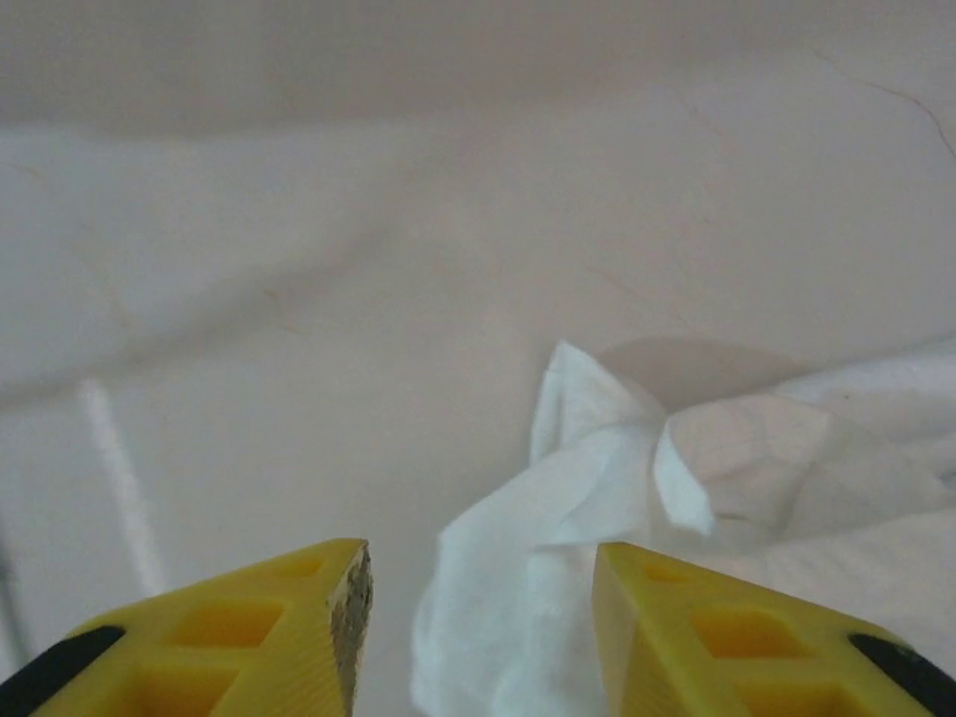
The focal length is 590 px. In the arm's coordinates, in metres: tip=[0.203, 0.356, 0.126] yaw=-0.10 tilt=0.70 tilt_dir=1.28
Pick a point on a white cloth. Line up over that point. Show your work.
White cloth: at (801, 489)
Where the gripper would land: (429, 526)
Offset right in the picture: about 0.125 m
Offset up in the picture: about 0.013 m
Picture right, in the arm's axes = (cos(yaw), sin(yaw)) = (cos(-0.10), sin(-0.10)) = (0.995, -0.100)
Picture up, in the arm's axes = (-sin(yaw), cos(yaw)) = (0.100, 0.995)
Move = offset right * picture right + offset up * picture up = 0.125 * (0.995, -0.100) + 0.013 * (0.100, 0.995) = (0.126, 0.000) m
Target = tip + move = (0.203, 0.356) + (0.126, 0.000) = (0.329, 0.356) m
Distance to move = sqrt(0.126^2 + 0.000^2) = 0.126 m
Lined up already (within 0.02 m)? 0.126 >= 0.02, so no
